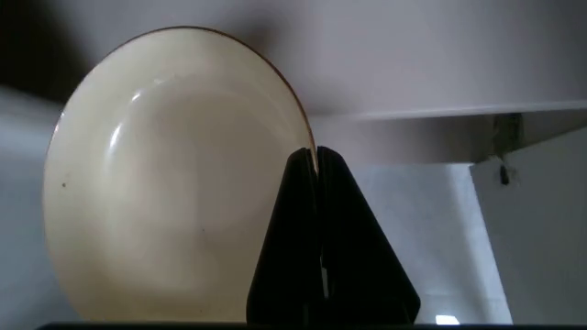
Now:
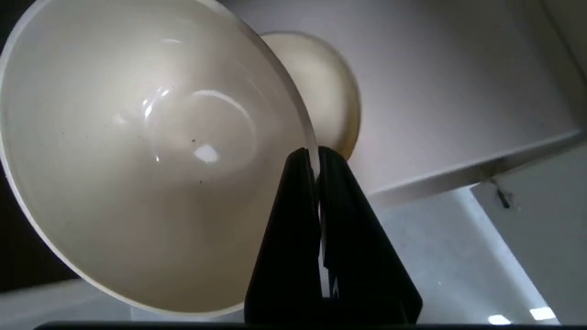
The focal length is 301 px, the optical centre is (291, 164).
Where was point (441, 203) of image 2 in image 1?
[432, 174]
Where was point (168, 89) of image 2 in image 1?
out of view
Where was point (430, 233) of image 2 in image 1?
[414, 198]
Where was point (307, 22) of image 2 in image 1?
out of view
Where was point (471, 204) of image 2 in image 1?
[459, 182]
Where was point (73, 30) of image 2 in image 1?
out of view
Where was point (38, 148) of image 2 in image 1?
out of view
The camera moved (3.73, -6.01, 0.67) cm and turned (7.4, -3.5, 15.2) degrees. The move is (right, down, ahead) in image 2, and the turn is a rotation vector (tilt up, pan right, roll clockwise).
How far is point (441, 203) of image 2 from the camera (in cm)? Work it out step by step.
In image 1: (432, 174)
Lens distortion: small
With the camera's turn undone = (432, 174) rotated by (-7.4, 3.5, -15.2) degrees = (458, 172)
Shift in y = 172 − 203 = -31 px
Pixels from centre = 172 − 164 = 8 px
Depth = (focal length × move down − pixels from centre × move ahead) / shift = (301 × (-6.01) − 8 × 0.67) / (-31) = (-1809.01 − 5.36) / (-31) = -1814.37 / (-31) = 58.5 cm
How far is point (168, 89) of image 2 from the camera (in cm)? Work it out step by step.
In image 1: out of view, so can't triangulate
Depth ≈ 18.7 cm
